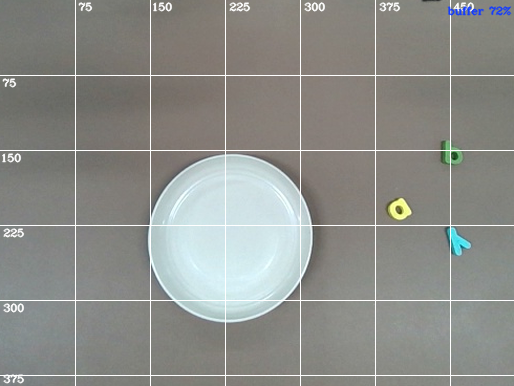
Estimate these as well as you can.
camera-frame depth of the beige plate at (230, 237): 0.51 m
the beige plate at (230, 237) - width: 0.20 m
